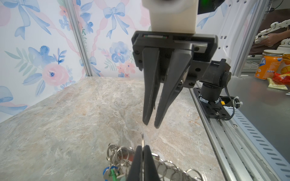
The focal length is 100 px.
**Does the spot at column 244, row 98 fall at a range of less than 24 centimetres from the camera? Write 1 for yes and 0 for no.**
0

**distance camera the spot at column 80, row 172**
That's 22.0 centimetres.

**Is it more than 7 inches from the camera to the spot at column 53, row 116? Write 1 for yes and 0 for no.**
1

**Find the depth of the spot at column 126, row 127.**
It's about 32.0 centimetres away.

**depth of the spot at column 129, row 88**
The depth is 56.1 centimetres.

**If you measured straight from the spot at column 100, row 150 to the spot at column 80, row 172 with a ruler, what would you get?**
~5.4 centimetres

